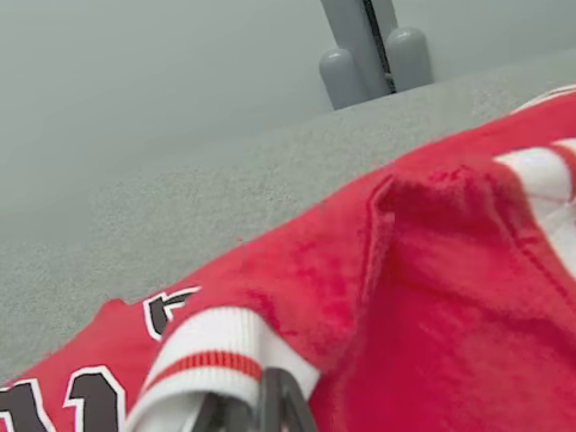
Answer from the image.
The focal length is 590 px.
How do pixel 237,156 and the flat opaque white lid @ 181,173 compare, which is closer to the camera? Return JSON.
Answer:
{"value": null}
